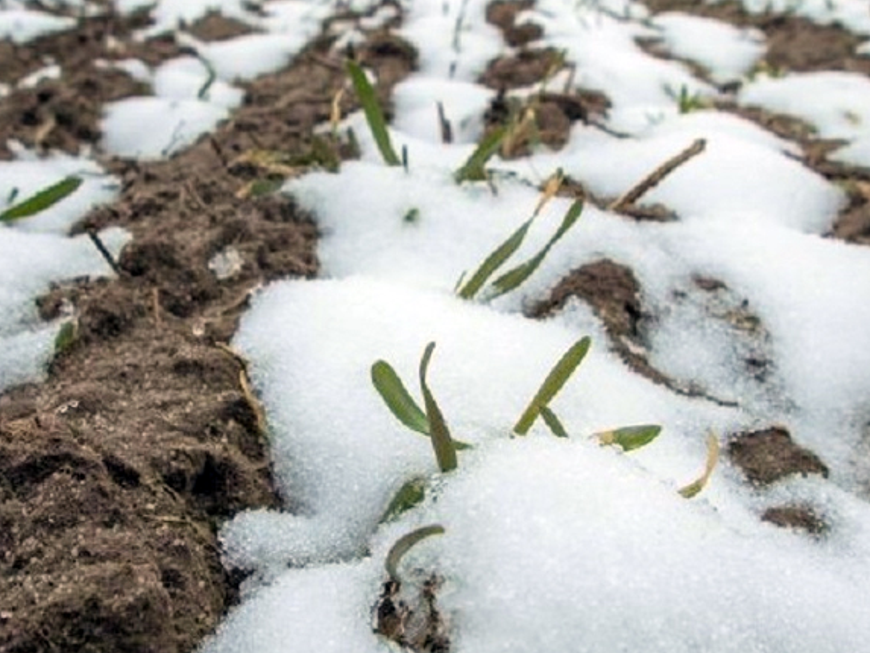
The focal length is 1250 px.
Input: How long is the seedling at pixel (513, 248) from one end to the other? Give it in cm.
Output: approximately 6.5 centimetres
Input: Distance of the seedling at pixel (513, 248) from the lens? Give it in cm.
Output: approximately 52.4 centimetres
